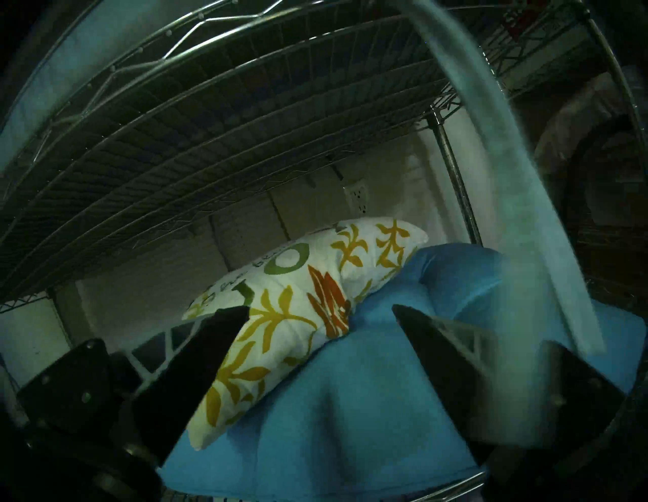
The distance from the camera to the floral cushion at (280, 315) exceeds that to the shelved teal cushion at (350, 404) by 3.1 centimetres.
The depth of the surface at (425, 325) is 9.2 centimetres.
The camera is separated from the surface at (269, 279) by 23.2 centimetres.
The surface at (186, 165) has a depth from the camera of 30.3 centimetres.
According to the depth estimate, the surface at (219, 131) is 25.5 centimetres from the camera.
